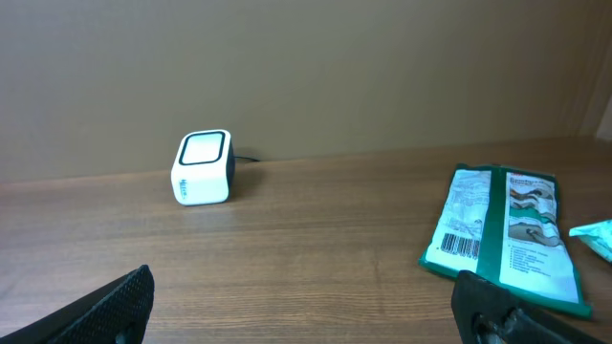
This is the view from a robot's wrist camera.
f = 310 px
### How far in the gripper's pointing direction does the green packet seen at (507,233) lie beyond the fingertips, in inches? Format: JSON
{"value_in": 8.5}

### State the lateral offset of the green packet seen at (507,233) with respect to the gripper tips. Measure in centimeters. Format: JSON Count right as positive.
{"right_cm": 22.8}

